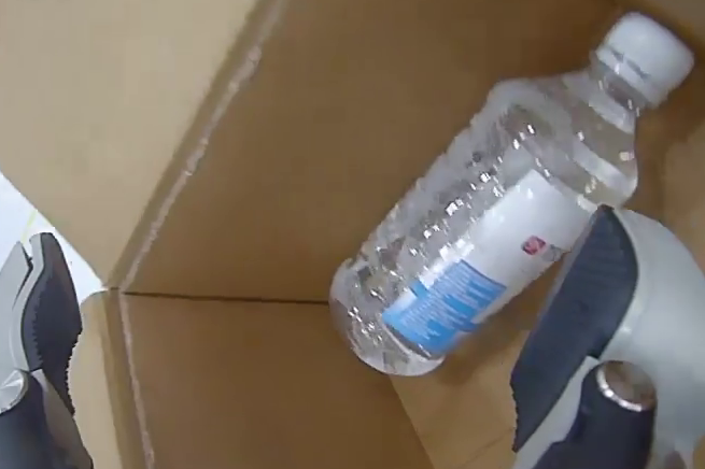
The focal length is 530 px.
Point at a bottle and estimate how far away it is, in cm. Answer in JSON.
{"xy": [516, 188], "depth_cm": 19.9}
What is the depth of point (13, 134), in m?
0.257
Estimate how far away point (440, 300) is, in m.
0.223
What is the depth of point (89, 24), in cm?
21.8
